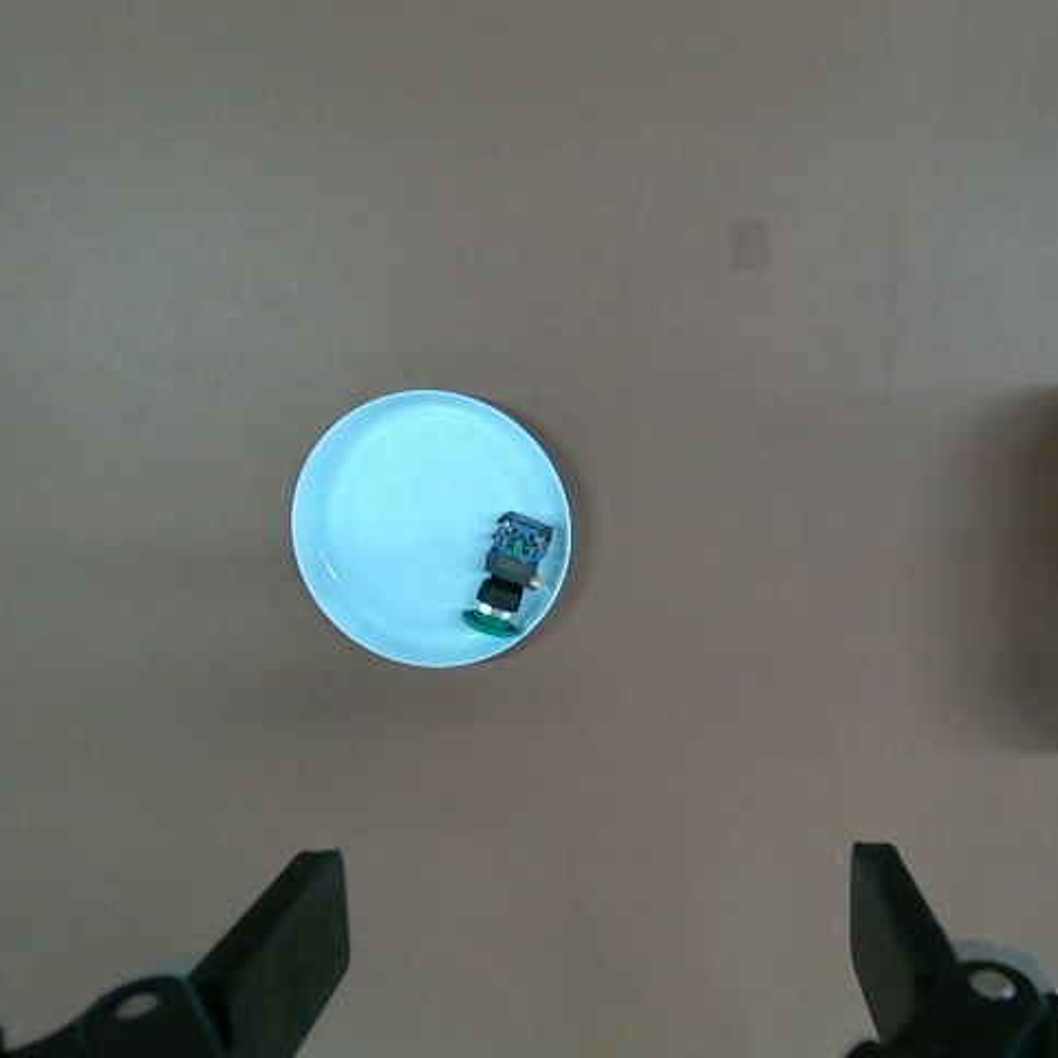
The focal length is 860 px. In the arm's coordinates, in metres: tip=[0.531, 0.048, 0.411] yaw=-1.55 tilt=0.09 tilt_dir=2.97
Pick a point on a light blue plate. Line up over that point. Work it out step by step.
Light blue plate: at (408, 483)
Spot straight below the gripper: (652, 522)
Offset right in the picture: about -0.161 m
Offset up in the picture: about 0.028 m
Picture right, in the arm's axes = (cos(yaw), sin(yaw)) = (cos(-1.55), sin(-1.55)) = (0.021, -1.000)
Picture up, in the arm's axes = (-sin(yaw), cos(yaw)) = (1.000, 0.021)
Move = offset right * picture right + offset up * picture up = -0.161 * (0.021, -1.000) + 0.028 * (1.000, 0.021) = (0.025, 0.162) m
New position = tip + move = (0.531, 0.048) + (0.025, 0.162) = (0.556, 0.210) m
Length of the move = sqrt(0.025^2 + 0.162^2) = 0.164 m
Lined up to begin with (within 0.02 m)? 0.164 >= 0.02, so no
